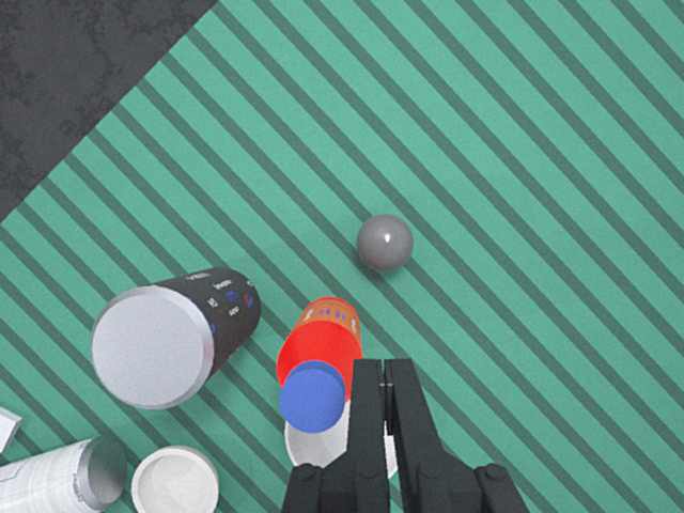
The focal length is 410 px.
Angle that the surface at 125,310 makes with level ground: 0 deg
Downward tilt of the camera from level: 86 deg
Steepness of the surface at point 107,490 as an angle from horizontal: 90 deg
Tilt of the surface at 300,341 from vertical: 22 deg
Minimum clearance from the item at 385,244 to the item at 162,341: 3.4 inches
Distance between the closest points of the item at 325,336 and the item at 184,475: 4.7 inches
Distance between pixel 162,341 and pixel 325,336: 3.3 inches
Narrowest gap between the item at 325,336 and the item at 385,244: 1.4 inches
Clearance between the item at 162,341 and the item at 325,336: 1.2 inches
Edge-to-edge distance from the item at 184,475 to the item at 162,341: 3.2 inches
